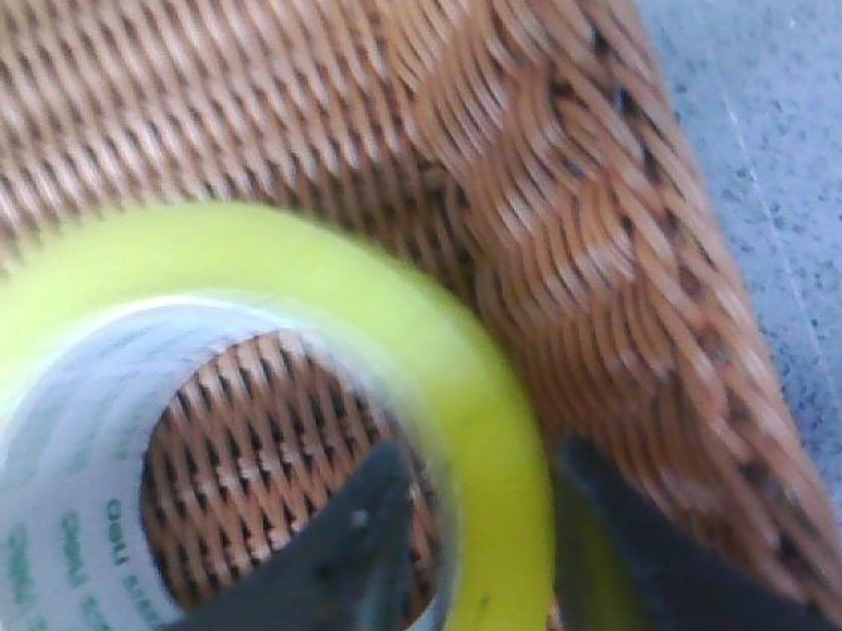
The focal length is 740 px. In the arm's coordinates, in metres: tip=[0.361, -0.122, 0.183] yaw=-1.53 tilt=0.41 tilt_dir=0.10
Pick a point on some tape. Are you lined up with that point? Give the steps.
Tape: at (114, 311)
Spot straight below the gripper: (477, 529)
Offset right in the image ≈ -0.058 m
Offset up in the image ≈ 0.032 m
Image right, in the arm's axes = (cos(yaw), sin(yaw)) = (cos(-1.53), sin(-1.53)) = (0.041, -0.999)
Image up, in the arm's axes = (-sin(yaw), cos(yaw)) = (0.999, 0.041)
Move = offset right · image right + offset up · image up = -0.058 · (0.041, -0.999) + 0.032 · (0.999, 0.041) = (0.030, 0.059) m
Goal = tip + move = (0.361, -0.122) + (0.030, 0.059) = (0.391, -0.063) m
Length of the move = √(0.030² + 0.059²) = 0.066 m
Lined up (within 0.02 m)? 0.066 ≥ 0.02, so no
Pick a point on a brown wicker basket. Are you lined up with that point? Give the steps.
Brown wicker basket: at (486, 132)
Spot straight below the gripper: (477, 529)
Offset right in the image ≈ 0.000 m
Offset up in the image ≈ 0.075 m
Image right, in the arm's axes = (cos(yaw), sin(yaw)) = (cos(-1.53), sin(-1.53)) = (0.041, -0.999)
Image up, in the arm's axes = (-sin(yaw), cos(yaw)) = (0.999, 0.041)
Move = offset right · image right + offset up · image up = 0.000 · (0.041, -0.999) + 0.075 · (0.999, 0.041) = (0.075, 0.003) m
Goal = tip + move = (0.361, -0.122) + (0.075, 0.003) = (0.436, -0.119) m
Length of the move = √(0.075² + 0.003²) = 0.075 m
Lined up (within 0.02 m)? 0.075 ≥ 0.02, so no
